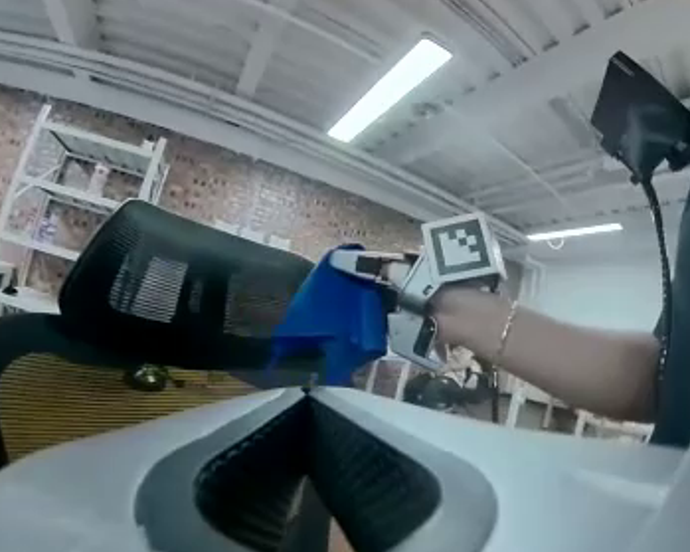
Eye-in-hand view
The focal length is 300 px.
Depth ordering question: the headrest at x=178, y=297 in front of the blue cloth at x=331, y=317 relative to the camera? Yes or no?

yes

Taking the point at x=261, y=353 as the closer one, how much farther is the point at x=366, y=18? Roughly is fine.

122 cm

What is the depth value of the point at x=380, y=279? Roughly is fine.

34 cm

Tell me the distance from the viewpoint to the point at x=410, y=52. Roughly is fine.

129 cm

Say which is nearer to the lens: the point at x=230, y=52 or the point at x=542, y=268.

the point at x=230, y=52

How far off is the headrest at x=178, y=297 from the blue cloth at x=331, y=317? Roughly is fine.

18 cm

